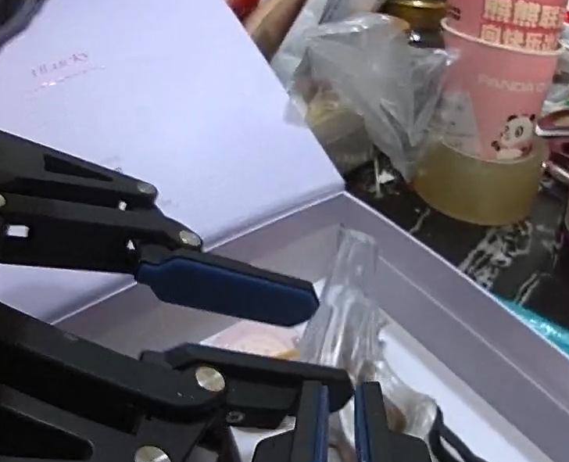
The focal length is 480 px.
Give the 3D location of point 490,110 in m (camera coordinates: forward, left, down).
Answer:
(0.287, -0.132, -0.081)

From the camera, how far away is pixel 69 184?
5.45 inches

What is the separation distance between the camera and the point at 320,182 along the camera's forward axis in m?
0.24

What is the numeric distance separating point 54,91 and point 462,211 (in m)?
0.28

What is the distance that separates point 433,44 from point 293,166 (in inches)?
9.49

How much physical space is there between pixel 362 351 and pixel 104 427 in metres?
0.12

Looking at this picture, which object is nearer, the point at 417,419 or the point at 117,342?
the point at 417,419

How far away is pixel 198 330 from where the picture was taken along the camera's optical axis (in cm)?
23.8

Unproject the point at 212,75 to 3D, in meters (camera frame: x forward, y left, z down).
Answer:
(0.255, 0.041, -0.086)

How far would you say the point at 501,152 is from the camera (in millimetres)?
304

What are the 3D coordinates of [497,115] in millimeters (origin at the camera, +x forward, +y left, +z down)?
(287, -137, -78)

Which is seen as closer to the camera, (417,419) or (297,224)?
(417,419)

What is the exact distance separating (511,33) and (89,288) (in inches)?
10.49

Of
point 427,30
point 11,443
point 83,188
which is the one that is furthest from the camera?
point 427,30

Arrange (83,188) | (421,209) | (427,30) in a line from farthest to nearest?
1. (427,30)
2. (421,209)
3. (83,188)

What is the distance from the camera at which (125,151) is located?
0.733ft

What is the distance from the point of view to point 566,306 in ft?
0.85

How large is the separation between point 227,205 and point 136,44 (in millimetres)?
114

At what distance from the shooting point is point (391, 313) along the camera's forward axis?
243mm

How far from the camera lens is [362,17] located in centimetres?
23.6

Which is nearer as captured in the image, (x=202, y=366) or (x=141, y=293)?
(x=202, y=366)

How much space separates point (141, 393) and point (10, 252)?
0.220ft

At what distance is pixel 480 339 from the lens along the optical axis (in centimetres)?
19.0
